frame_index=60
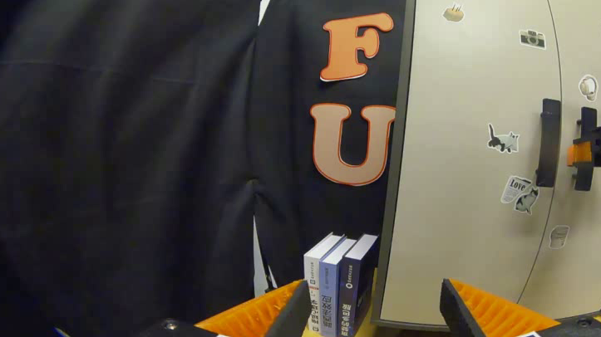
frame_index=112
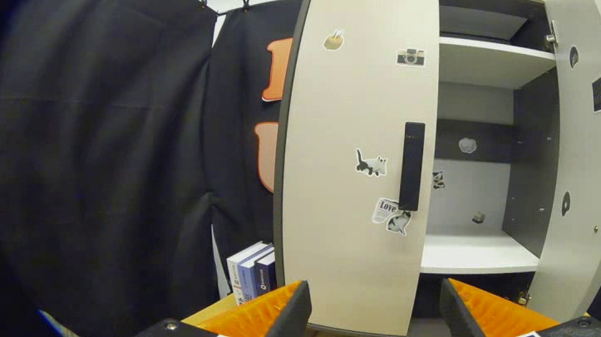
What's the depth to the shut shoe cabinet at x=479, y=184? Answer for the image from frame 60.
around 325 millimeters
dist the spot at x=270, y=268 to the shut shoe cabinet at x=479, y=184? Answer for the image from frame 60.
around 1023 millimeters
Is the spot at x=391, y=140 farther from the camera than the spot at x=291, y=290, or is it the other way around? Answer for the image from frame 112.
the spot at x=391, y=140
